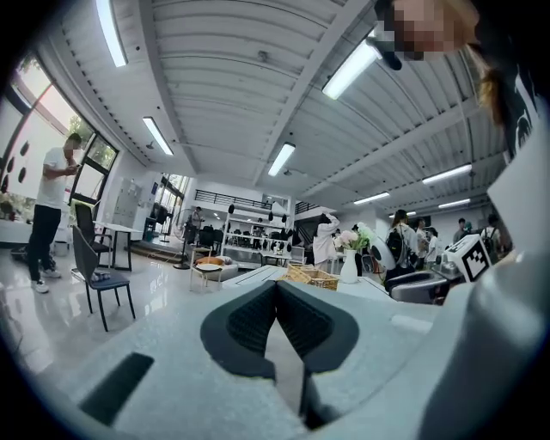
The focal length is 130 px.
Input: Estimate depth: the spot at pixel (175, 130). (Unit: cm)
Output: 189.1 cm.
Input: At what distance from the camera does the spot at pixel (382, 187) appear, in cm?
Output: 328.1 cm.
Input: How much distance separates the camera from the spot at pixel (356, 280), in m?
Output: 0.679 m.
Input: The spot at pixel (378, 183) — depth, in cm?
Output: 312.3 cm.
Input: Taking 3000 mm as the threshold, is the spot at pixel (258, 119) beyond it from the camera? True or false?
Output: False.
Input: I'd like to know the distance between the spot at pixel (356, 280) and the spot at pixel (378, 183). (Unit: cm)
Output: 377.2 cm.
